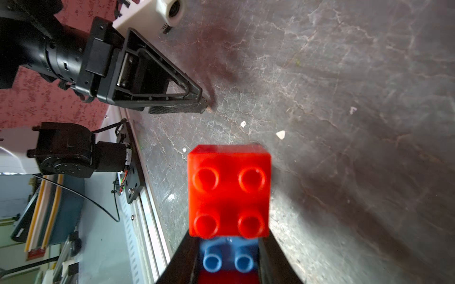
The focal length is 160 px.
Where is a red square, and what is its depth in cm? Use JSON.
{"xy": [229, 170], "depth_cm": 6.0}
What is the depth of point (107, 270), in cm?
38.7
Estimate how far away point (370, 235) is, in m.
0.11
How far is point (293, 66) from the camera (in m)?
0.17
